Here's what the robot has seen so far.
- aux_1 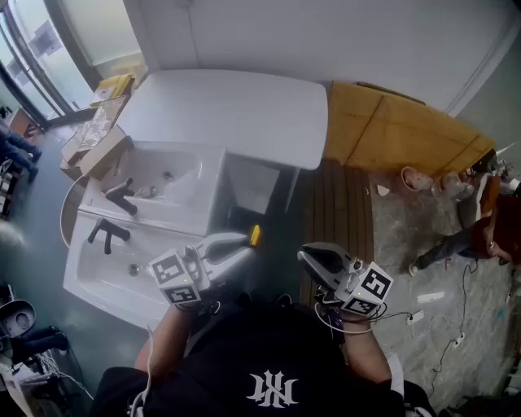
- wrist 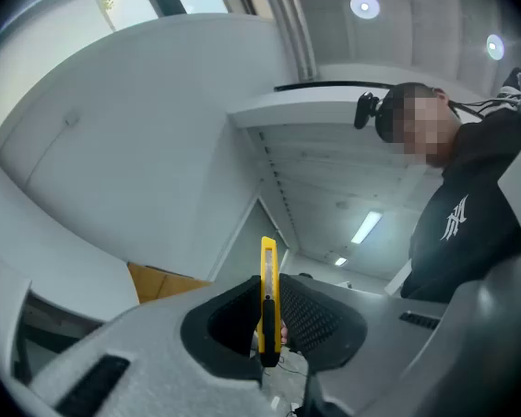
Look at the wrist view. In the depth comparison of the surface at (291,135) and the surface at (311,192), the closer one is the surface at (291,135).
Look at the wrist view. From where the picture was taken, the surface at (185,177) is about 1.2 m away.
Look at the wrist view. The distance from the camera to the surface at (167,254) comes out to 1.2 m.
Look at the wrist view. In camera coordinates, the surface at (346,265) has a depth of 4.4 m.
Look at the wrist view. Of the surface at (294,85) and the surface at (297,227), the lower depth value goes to the surface at (294,85).
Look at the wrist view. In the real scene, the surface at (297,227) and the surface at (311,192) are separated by 1.6 m, point to point.
